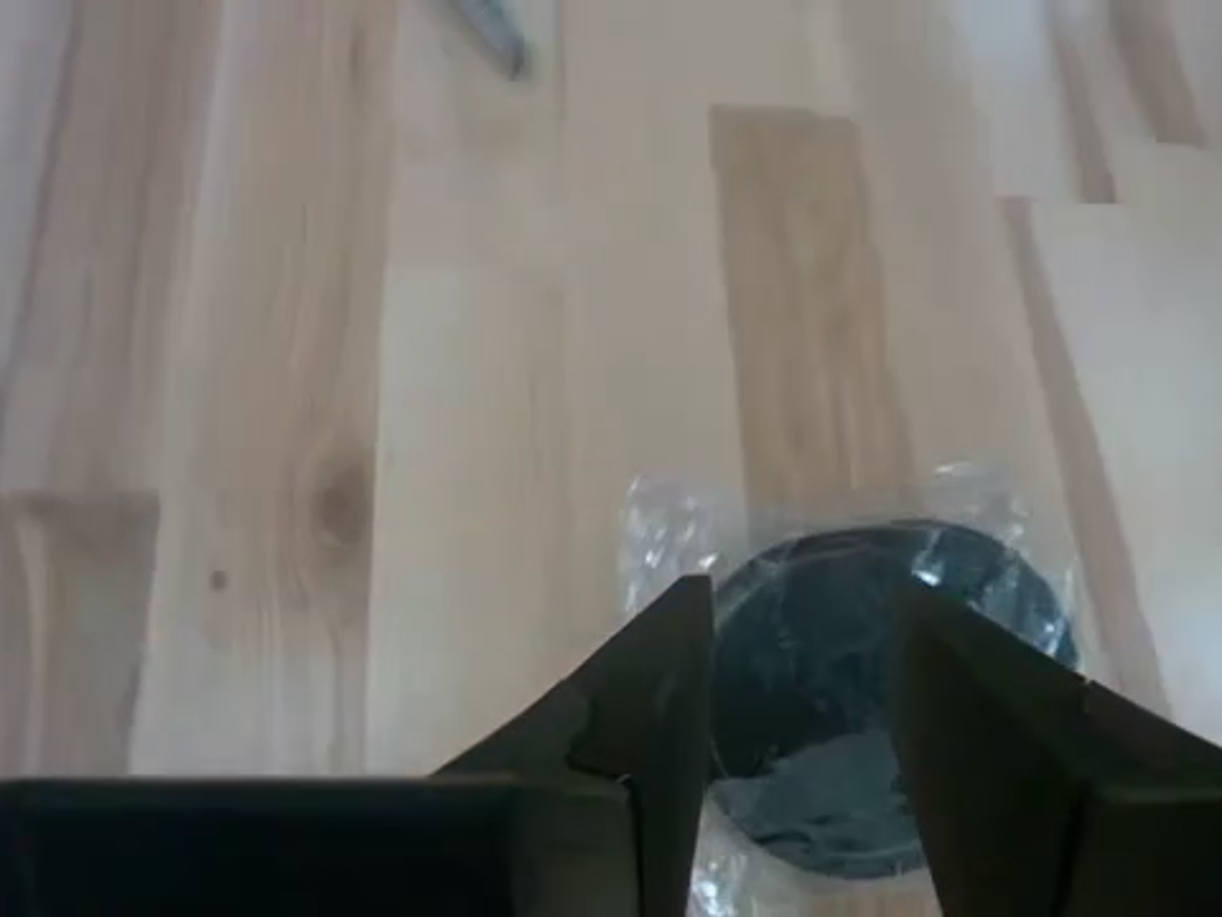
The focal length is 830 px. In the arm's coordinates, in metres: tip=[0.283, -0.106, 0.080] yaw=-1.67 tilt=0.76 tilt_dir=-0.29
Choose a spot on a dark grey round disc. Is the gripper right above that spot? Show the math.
Dark grey round disc: at (805, 762)
Spot straight below the gripper: (722, 683)
Error right in the image ≈ 0.018 m
Error up in the image ≈ -0.015 m
Image right, in the arm's axes = (cos(yaw), sin(yaw)) = (cos(-1.67), sin(-1.67)) = (-0.099, -0.995)
Image up, in the arm's axes = (-sin(yaw), cos(yaw)) = (0.995, -0.099)
Move = error right · image right + error up · image up = 0.018 · (-0.099, -0.995) + (-0.015) · (0.995, -0.099) = (-0.017, -0.016) m
New position = tip + move = (0.283, -0.106) + (-0.017, -0.016) = (0.266, -0.122) m
Distance to move = √((-0.017)² + (-0.016)²) = 0.023 m
Lined up (within 0.02 m)? 0.023 ≥ 0.02, so no
